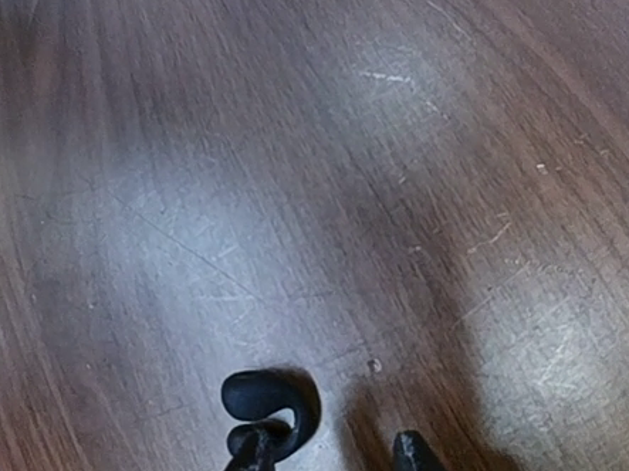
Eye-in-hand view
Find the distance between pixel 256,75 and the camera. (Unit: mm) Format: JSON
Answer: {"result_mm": 144}
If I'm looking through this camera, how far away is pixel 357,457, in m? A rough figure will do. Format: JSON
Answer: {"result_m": 0.12}
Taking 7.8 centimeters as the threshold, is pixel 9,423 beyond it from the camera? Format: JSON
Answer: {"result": true}
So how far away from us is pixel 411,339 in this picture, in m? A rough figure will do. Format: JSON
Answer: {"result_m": 0.12}
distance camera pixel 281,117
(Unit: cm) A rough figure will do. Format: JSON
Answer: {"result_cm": 14}
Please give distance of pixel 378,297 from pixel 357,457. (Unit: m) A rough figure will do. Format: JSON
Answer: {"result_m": 0.04}
